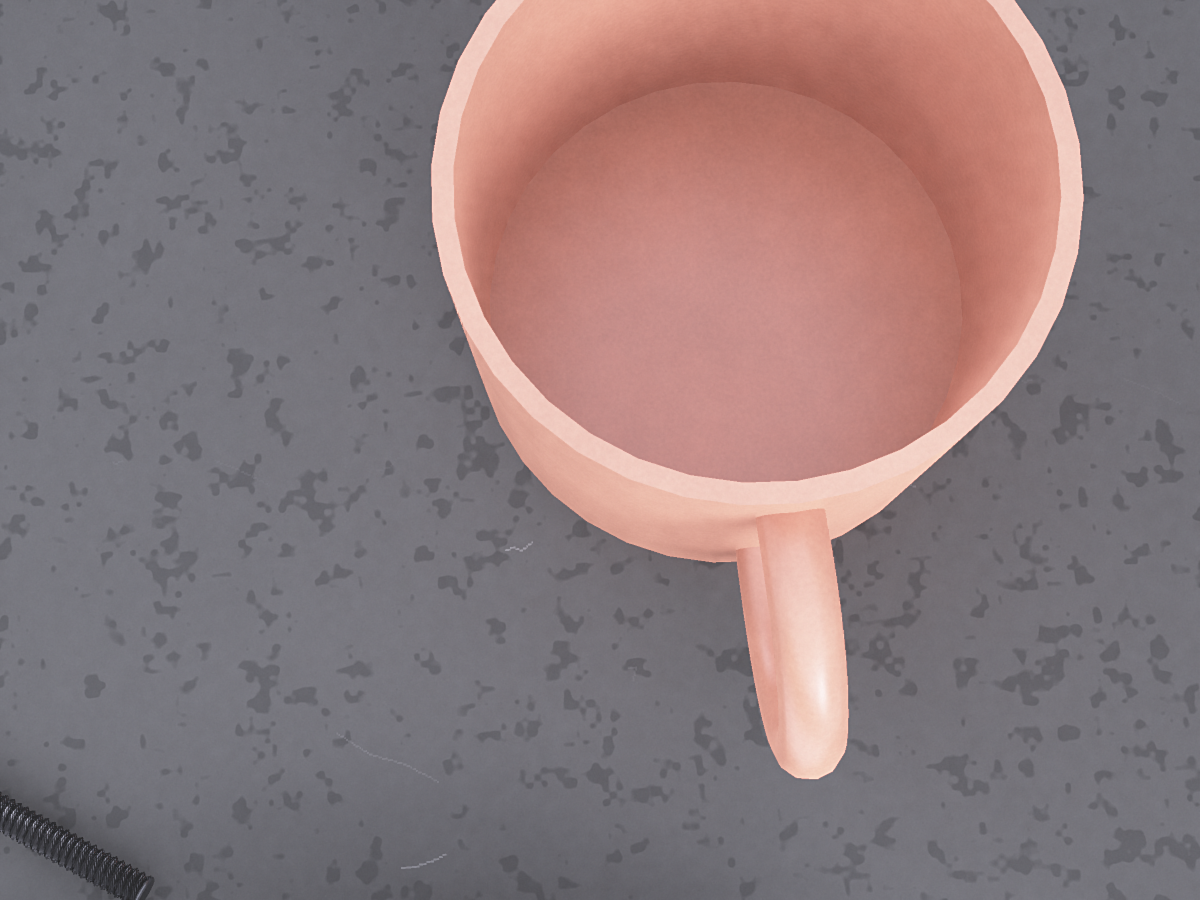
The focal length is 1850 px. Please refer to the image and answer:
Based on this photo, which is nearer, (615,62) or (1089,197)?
(615,62)

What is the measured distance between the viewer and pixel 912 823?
1.026 feet

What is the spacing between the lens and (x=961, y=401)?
28.4 centimetres

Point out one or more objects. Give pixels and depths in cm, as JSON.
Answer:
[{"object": "mug", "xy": [754, 275], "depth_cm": 32.4}]

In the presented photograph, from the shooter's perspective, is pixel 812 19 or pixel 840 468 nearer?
pixel 812 19

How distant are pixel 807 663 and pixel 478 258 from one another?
0.089 metres

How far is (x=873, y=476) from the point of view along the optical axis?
245 millimetres

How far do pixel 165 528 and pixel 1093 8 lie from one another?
190 millimetres

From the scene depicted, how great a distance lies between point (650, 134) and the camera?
0.328 metres

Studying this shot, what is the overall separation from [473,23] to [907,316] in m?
0.095

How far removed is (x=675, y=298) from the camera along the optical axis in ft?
1.061

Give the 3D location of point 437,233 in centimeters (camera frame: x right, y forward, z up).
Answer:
(-2.2, 25.0, 2.9)

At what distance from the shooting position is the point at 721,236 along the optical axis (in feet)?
1.067

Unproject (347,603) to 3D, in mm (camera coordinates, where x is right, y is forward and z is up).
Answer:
(-44, 320, -26)

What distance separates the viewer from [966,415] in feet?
0.807

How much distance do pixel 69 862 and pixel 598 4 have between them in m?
0.163

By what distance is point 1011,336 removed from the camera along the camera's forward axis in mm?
261

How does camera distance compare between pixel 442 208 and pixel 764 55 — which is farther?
pixel 764 55
